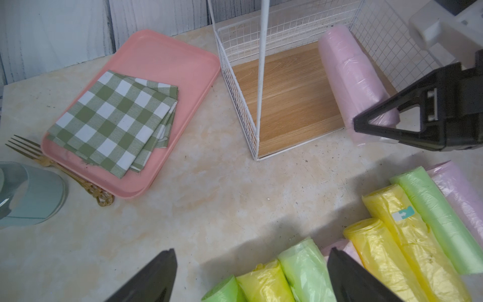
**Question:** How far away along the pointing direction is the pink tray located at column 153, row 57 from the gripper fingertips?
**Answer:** It's 34.5 cm.

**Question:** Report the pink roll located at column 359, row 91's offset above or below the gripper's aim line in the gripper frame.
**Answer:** In the gripper's own frame, the vertical correction needed to align with the pink roll located at column 359, row 91 is 6.4 cm up.

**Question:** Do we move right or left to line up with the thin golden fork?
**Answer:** Hmm, left.

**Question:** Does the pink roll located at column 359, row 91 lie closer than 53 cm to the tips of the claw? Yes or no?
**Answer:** yes

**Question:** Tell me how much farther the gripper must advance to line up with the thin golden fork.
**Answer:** About 15.0 cm.

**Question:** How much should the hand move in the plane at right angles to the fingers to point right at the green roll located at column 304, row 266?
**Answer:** Move the gripper 6.5 cm right and 10.3 cm down.

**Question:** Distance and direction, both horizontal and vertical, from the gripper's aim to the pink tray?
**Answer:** Slide 19.7 cm left and 10.8 cm up.

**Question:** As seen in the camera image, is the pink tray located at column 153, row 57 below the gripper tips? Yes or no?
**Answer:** No.

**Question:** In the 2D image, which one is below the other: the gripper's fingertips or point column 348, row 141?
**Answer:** The gripper's fingertips appear below point column 348, row 141 in the 2D image.

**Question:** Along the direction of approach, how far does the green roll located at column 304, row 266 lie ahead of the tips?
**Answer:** I'd say 6.0 cm.

